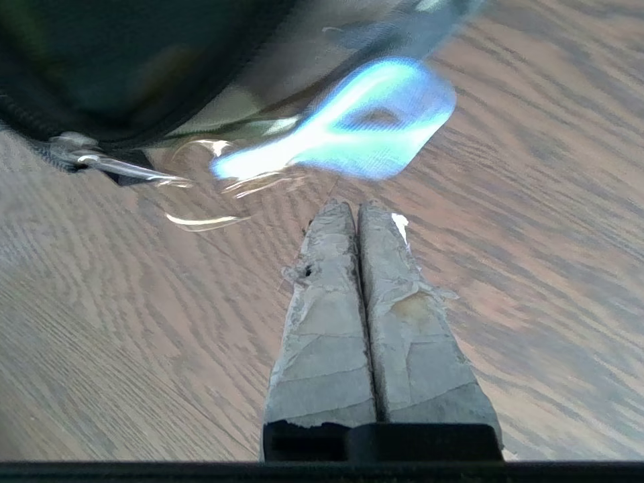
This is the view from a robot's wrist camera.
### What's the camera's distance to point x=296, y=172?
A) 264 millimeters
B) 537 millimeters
A) 264 millimeters

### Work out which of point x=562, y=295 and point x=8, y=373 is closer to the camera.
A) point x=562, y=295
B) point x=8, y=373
A) point x=562, y=295

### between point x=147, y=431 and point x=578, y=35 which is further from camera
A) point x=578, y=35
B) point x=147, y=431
B) point x=147, y=431

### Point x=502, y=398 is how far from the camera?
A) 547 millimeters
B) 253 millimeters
B) 253 millimeters

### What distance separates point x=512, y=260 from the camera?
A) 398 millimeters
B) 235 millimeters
B) 235 millimeters

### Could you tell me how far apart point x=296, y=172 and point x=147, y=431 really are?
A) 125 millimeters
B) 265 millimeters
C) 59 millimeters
B) 265 millimeters

